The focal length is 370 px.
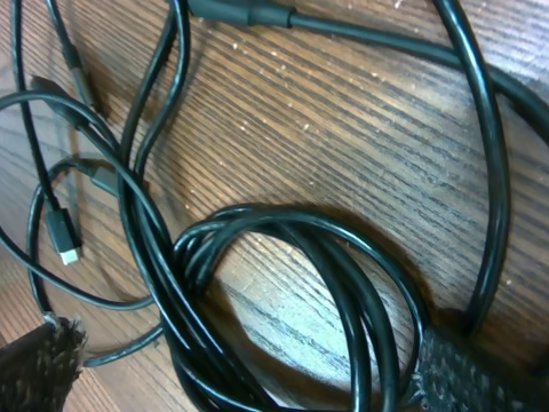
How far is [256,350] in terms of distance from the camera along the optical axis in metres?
0.14

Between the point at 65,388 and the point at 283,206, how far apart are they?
8.1 centimetres

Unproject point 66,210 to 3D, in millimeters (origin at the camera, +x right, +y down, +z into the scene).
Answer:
(-111, 2, 193)

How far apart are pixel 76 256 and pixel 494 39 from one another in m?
0.20

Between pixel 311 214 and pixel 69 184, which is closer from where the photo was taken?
pixel 311 214

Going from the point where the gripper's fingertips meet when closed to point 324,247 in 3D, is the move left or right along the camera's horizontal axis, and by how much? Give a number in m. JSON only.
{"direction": "right", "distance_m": 0.021}

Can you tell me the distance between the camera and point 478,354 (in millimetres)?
77

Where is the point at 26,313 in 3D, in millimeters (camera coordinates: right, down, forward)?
(-163, 70, 235)

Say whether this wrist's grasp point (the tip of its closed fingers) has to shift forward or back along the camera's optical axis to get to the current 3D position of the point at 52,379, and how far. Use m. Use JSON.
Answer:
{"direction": "back", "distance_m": 0.019}

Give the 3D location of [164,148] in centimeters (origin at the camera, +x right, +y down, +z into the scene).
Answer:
(-4.7, -2.5, 15.6)

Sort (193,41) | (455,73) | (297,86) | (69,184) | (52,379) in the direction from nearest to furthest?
1. (52,379)
2. (455,73)
3. (297,86)
4. (193,41)
5. (69,184)

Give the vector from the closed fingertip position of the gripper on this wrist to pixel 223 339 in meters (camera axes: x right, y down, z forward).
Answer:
(-0.014, 0.015, 0.042)

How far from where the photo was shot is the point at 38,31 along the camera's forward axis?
0.648 ft

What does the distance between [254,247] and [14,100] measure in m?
0.14

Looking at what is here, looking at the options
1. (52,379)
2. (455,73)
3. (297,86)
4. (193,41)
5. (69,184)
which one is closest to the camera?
(52,379)

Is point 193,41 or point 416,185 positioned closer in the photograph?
point 416,185

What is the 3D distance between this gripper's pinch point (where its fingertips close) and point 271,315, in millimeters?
42

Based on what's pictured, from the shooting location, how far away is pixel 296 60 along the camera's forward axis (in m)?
0.12

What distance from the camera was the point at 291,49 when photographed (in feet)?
0.40

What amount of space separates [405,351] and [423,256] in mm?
30

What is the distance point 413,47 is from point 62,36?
6.61 inches

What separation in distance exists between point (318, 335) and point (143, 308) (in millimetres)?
90

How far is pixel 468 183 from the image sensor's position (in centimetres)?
10.0

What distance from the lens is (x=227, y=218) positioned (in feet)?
0.44

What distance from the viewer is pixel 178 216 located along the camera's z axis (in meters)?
0.15

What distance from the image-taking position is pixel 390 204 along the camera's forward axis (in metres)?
0.11

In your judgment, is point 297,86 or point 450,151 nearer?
point 450,151
